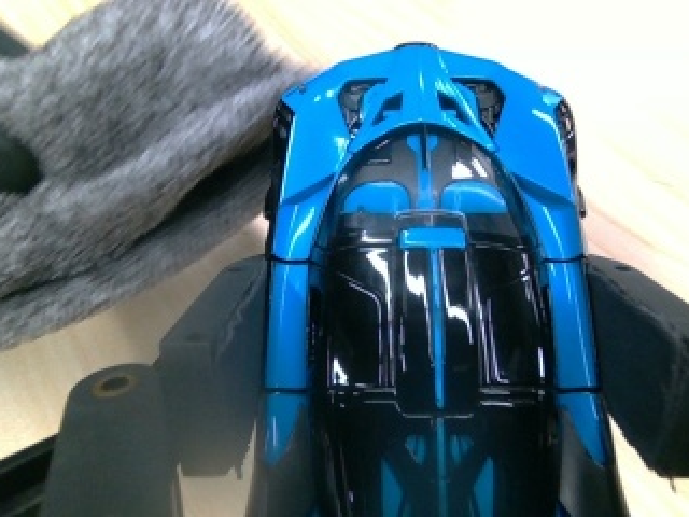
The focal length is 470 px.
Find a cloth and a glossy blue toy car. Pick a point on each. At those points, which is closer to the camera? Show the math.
Cloth: pixel (134, 102), depth ≈ 12.1 cm
Glossy blue toy car: pixel (433, 414), depth ≈ 7.7 cm
Compare the depths: 7.7 < 12.1
Closer: glossy blue toy car
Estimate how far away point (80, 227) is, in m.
0.122
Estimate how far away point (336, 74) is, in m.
0.097
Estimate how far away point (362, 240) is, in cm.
8.2
